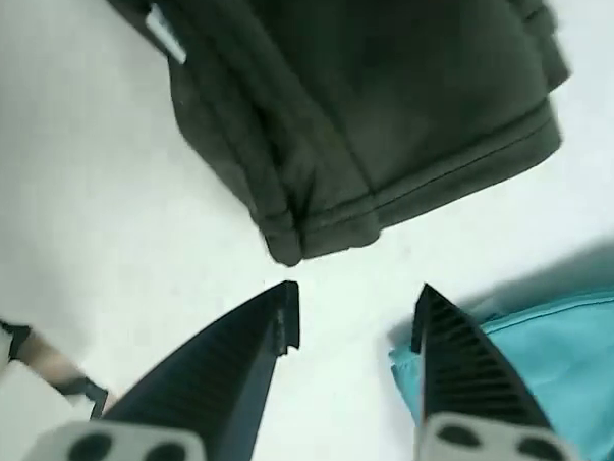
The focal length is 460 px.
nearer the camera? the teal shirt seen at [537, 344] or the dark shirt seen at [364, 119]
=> dark shirt
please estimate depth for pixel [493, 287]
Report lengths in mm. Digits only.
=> 216
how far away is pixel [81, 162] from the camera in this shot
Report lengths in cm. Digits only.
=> 20.0
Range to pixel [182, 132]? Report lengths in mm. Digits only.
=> 190
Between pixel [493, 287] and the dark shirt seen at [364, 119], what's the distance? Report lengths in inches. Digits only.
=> 4.1
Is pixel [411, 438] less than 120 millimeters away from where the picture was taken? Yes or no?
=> no
